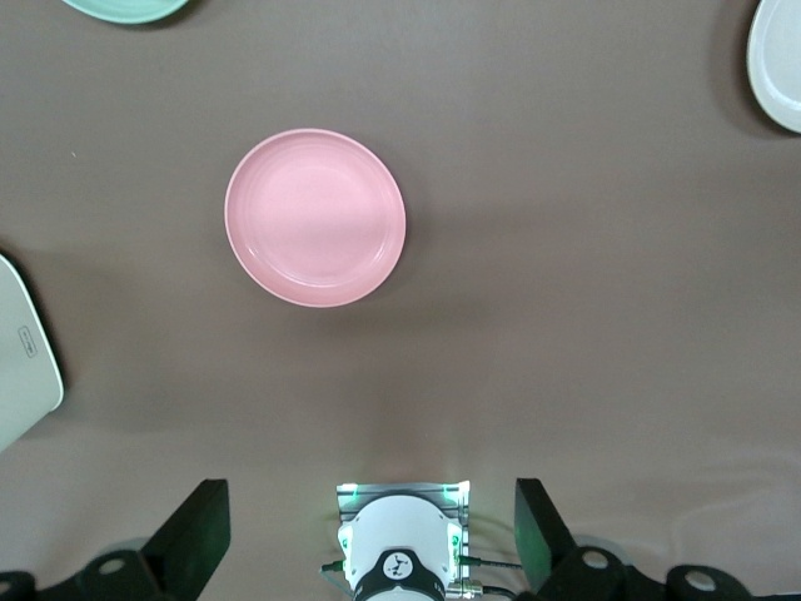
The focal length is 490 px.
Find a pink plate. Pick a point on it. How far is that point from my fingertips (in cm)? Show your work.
Where the fingertips would meet: at (374, 489), depth ≈ 16.4 cm
Pink plate: at (316, 218), depth ≈ 55.4 cm
Ahead = object depth - fingertip depth = 55.4 - 16.4 = 39.0 cm
Right of the fingertips ≈ -9.1 cm
Down from the fingertips ≈ -16.2 cm
Distance = sqrt(ahead^2 + right^2 + down^2) = sqrt(39.0^2 + (-9.1)^2 + (-16.2)^2) = 43.2 cm
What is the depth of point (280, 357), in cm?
62.6
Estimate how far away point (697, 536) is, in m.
0.76
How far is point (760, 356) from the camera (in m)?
0.63
